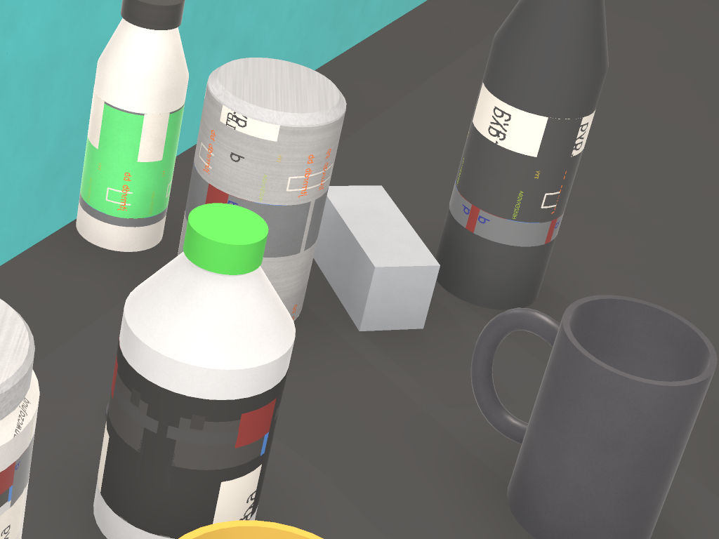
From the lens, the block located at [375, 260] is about 80.1 centimeters away.
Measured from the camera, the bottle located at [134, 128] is 79.7 centimeters away.
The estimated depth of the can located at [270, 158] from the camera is 73.6 centimeters.
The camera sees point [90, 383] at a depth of 73.1 centimeters.
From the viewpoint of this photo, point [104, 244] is 83.1 centimeters away.
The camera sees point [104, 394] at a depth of 72.6 centimeters.
